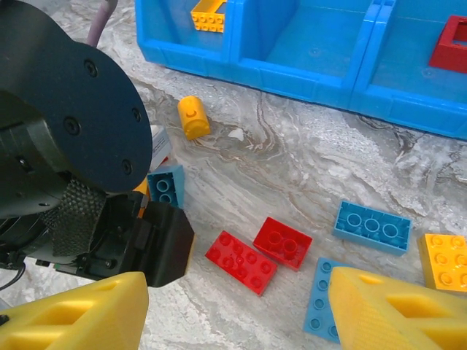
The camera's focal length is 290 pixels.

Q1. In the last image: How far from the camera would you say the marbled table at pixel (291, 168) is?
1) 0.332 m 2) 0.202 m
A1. 1)

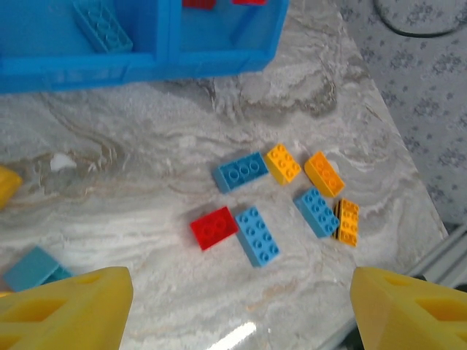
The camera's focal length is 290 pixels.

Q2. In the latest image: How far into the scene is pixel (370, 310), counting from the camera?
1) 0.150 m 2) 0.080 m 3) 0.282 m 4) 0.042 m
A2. 2)

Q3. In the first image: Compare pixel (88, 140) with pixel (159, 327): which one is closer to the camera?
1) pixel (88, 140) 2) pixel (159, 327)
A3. 1)

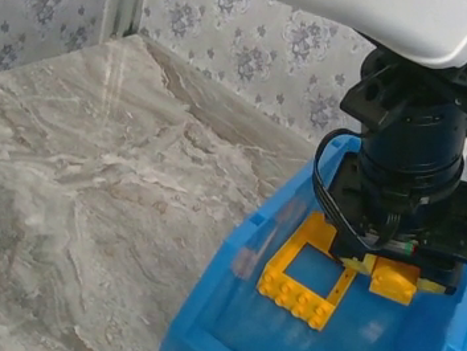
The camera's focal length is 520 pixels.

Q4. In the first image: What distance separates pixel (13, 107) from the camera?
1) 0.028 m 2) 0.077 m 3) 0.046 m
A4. 2)

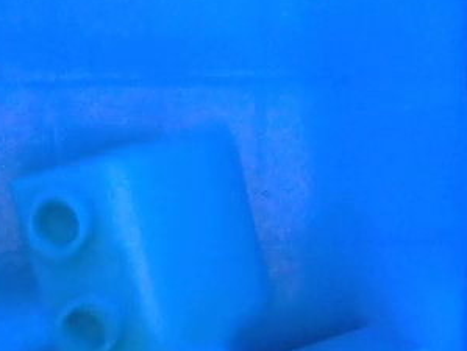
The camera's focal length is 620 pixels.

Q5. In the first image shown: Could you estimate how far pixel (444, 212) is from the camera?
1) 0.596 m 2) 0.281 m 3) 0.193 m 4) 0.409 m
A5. 2)

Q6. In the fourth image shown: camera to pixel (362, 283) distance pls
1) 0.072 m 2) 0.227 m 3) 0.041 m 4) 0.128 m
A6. 4)

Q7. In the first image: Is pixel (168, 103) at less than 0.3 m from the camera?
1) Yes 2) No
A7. 2)

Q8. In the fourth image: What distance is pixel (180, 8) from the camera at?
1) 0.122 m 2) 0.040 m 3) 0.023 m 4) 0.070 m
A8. 1)

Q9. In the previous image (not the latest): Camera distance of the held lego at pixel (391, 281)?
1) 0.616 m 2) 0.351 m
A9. 2)

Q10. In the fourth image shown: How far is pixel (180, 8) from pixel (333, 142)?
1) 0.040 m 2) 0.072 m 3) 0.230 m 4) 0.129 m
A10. 1)

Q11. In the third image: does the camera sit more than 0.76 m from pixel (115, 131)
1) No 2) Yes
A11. 1)

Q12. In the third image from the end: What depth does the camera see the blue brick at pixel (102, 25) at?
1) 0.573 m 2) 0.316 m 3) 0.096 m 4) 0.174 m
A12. 2)

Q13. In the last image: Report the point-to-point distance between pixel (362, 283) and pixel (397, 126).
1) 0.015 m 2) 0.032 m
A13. 2)

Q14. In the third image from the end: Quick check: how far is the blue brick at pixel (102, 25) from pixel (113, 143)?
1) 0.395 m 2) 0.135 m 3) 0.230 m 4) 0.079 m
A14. 2)

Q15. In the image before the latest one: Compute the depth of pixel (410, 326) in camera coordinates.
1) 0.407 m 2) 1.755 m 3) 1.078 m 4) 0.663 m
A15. 1)

